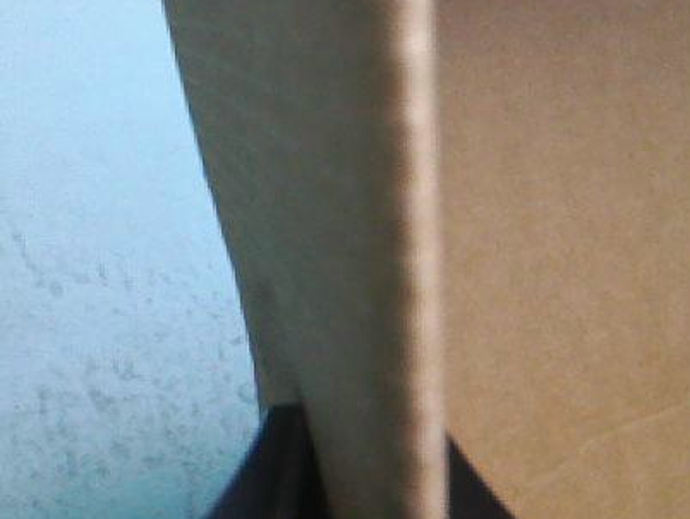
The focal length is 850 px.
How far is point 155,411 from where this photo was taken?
356 mm

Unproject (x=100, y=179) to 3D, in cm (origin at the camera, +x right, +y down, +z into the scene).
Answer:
(-11.5, -3.8, 40.1)

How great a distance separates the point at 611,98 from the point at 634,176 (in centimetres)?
2.0

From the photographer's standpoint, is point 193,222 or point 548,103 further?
point 193,222

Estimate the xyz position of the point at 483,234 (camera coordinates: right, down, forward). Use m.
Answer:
(0.032, -0.006, 0.195)

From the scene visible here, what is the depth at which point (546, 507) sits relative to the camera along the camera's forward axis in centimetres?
21.7

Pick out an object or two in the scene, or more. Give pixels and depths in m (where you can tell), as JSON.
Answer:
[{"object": "box", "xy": [666, 220], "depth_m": 0.211}, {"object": "upright wall", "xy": [325, 134]}, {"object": "cover", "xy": [316, 169]}]

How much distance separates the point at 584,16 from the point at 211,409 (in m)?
0.239

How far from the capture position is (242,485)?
0.094 meters

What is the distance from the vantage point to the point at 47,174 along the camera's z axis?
15.41 inches

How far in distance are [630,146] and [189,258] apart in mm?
243

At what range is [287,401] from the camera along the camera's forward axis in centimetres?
12.2

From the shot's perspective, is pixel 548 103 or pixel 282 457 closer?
pixel 282 457

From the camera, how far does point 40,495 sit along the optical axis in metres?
0.324

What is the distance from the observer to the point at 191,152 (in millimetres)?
429

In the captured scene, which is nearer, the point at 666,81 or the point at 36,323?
the point at 666,81

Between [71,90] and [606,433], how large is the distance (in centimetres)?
31.0

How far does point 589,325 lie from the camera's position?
21.1 cm
